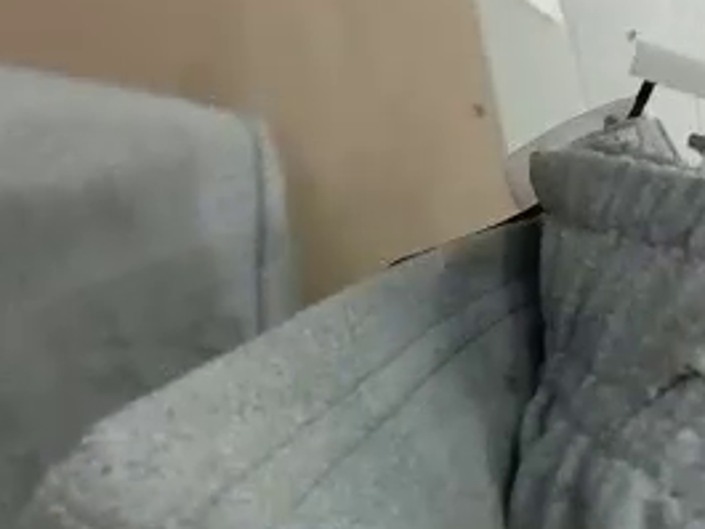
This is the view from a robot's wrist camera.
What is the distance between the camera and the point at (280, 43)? Around 405 mm.
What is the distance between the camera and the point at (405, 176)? Around 518 mm.
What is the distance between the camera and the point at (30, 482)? Around 223 mm.
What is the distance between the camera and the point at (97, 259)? Around 266 mm.
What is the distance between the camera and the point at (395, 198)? Around 494 mm.
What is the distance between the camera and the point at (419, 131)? Around 553 mm.
